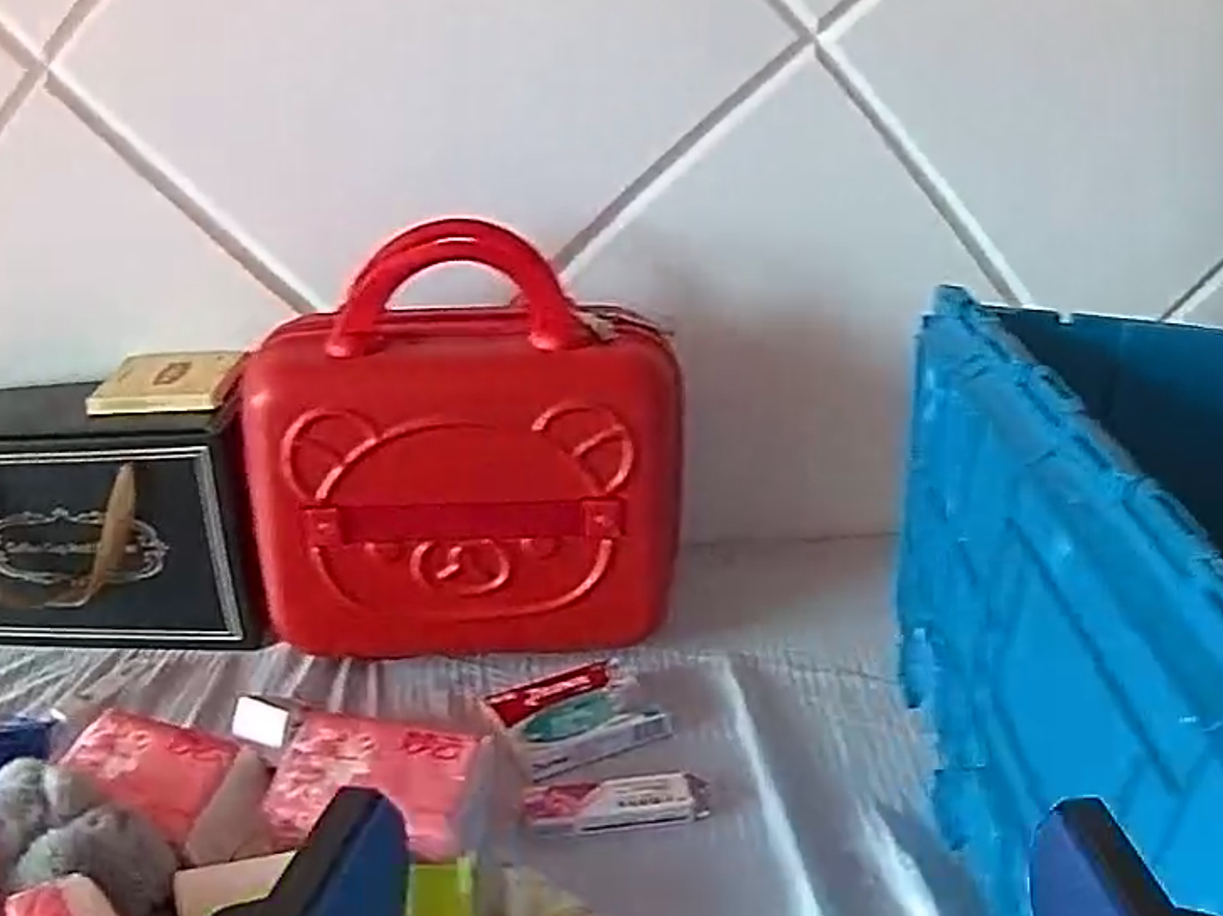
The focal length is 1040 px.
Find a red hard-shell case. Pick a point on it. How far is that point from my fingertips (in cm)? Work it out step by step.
Where the fingertips would meet: pixel (705, 802), depth ≈ 13.1 cm
Red hard-shell case: pixel (464, 479), depth ≈ 64.6 cm
Ahead = object depth - fingertip depth = 64.6 - 13.1 = 51.5 cm
Right of the fingertips ≈ -15.5 cm
Down from the fingertips ≈ -7.0 cm
Distance = sqrt(ahead^2 + right^2 + down^2) = sqrt(51.5^2 + (-15.5)^2 + (-7.0)^2) = 54.2 cm
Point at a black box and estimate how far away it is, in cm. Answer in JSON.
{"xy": [24, 479], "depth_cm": 62.6}
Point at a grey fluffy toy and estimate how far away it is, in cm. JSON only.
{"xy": [42, 827], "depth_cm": 45.0}
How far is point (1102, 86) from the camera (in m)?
0.775
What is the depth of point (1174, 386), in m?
0.591
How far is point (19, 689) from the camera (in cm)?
64.4
